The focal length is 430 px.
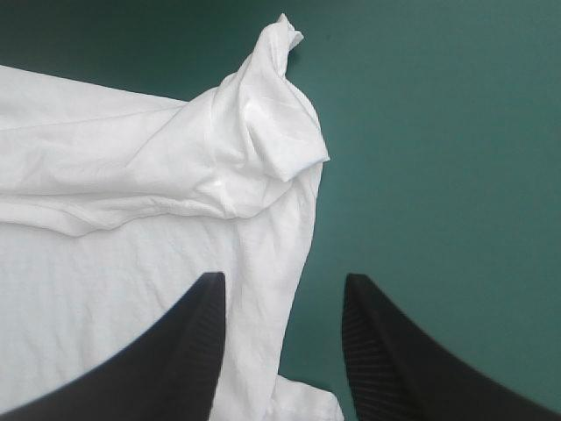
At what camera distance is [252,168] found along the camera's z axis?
38.1 centimetres

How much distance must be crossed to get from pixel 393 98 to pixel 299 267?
0.183 meters

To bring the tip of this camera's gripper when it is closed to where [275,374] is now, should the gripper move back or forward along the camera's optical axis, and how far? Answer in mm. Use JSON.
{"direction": "forward", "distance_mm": 227}

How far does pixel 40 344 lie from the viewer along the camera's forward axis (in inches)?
13.96

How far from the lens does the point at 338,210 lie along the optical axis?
0.384 meters

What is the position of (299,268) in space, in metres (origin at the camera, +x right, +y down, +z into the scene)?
(0.017, 0.067, 0.371)

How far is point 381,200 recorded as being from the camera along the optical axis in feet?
1.266

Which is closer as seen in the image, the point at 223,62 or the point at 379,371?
the point at 379,371

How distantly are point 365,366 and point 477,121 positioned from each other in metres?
0.363

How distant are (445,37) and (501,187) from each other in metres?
0.157

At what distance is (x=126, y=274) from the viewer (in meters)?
0.367

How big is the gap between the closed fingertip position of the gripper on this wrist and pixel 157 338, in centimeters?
4.6

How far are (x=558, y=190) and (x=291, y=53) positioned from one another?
273mm

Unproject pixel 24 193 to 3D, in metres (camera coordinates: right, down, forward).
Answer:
(-0.224, 0.003, 0.385)

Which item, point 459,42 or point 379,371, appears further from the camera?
point 459,42

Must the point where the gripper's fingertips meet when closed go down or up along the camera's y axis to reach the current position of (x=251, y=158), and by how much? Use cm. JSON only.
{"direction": "up", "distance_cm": 6.0}

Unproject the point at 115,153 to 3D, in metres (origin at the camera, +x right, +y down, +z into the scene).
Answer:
(-0.138, -0.031, 0.365)

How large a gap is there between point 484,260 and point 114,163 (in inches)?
12.49

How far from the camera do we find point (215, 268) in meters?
0.370

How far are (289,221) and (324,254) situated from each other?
4.2 centimetres

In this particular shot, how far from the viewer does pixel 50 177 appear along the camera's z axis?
368 millimetres

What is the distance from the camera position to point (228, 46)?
1.400 ft

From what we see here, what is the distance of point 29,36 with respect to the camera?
1.411 feet

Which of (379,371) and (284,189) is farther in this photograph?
(284,189)

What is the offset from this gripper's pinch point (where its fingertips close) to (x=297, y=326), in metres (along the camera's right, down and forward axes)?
(0.014, 0.081, 0.237)
